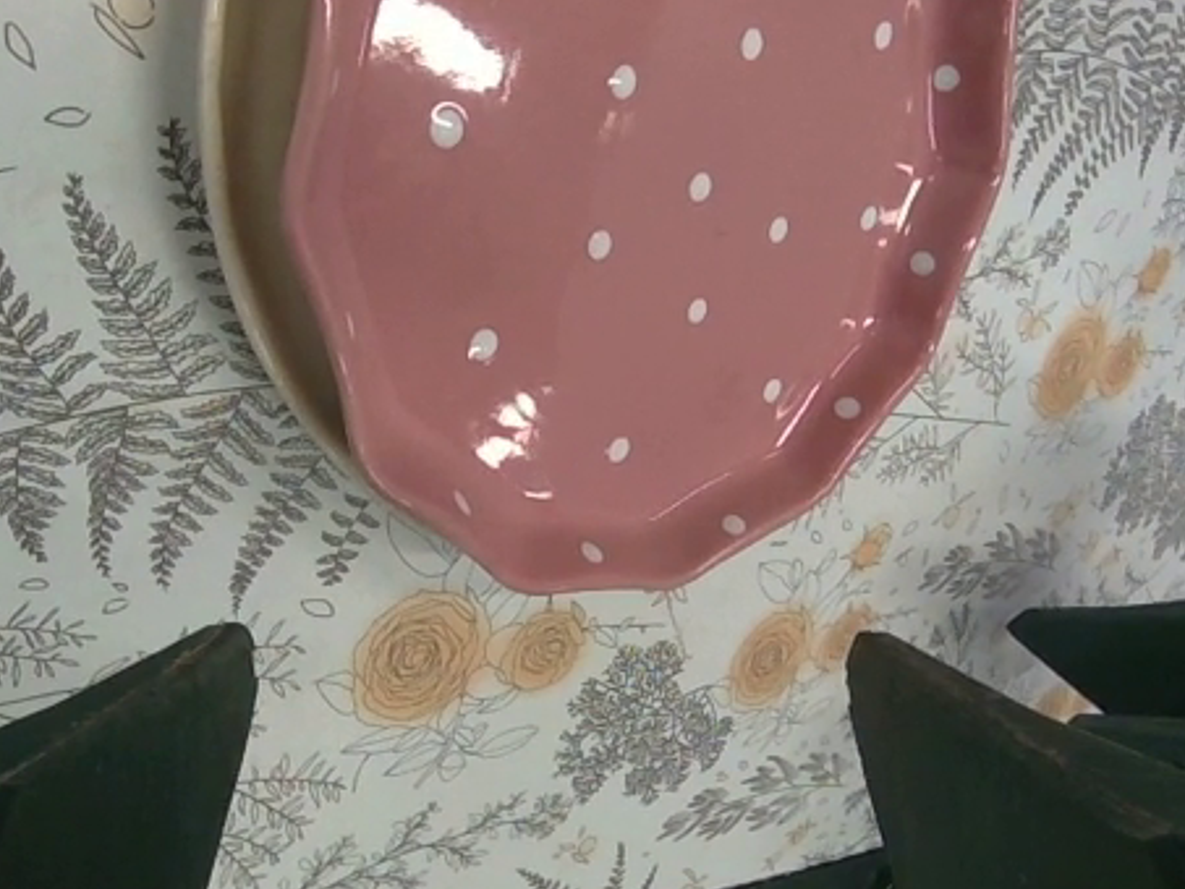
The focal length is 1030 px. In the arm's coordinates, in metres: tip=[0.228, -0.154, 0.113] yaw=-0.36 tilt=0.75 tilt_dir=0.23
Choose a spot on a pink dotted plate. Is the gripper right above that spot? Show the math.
Pink dotted plate: at (644, 166)
Going straight down, the gripper lands at: (273, 443)
Gap right in the image ≈ 0.080 m
Gap up in the image ≈ 0.051 m
Image right, in the arm's axes = (cos(yaw), sin(yaw)) = (cos(-0.36), sin(-0.36)) = (0.936, -0.352)
Image up, in the arm's axes = (-sin(yaw), cos(yaw)) = (0.352, 0.936)
Move = gap right * image right + gap up * image up = 0.080 * (0.936, -0.352) + 0.051 * (0.352, 0.936) = (0.093, 0.020) m
Target = tip + move = (0.228, -0.154) + (0.093, 0.020) = (0.321, -0.134) m
Length of the move = sqrt(0.093^2 + 0.020^2) = 0.095 m
Lined up (within 0.02 m)? 0.095 >= 0.02, so no
